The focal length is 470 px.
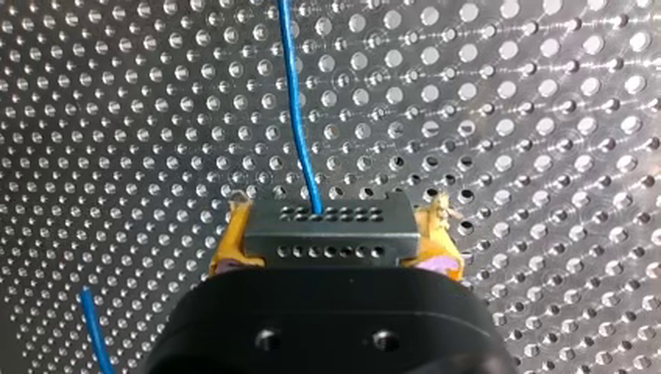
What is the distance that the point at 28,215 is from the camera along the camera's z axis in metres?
0.40

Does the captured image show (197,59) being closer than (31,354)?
Yes

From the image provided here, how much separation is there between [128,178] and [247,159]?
10.1 cm

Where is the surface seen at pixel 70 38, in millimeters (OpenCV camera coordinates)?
(-182, -113, 328)

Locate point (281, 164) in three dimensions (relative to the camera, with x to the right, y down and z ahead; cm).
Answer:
(-3.4, -2.4, 31.3)

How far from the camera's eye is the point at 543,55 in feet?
0.79

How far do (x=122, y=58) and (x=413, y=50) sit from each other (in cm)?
19.8

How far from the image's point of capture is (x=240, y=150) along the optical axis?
0.32 m

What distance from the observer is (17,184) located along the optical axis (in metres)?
0.39

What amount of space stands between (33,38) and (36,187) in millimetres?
119

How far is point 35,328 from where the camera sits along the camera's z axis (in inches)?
17.42

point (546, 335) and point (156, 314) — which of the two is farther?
point (156, 314)

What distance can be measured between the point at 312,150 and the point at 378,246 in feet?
0.63

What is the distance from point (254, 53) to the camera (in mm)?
291

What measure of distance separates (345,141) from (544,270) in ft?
0.46

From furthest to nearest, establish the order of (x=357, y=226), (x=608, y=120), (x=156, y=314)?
(x=156, y=314), (x=608, y=120), (x=357, y=226)

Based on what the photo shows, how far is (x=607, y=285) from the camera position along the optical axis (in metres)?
0.27

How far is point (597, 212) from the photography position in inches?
10.16

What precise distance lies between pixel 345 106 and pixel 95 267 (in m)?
0.26

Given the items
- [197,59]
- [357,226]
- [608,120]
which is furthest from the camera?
[197,59]

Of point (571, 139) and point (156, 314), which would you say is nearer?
point (571, 139)

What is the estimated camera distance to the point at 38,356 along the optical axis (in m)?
0.46

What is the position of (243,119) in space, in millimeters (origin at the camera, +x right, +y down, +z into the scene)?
(-58, -53, 307)
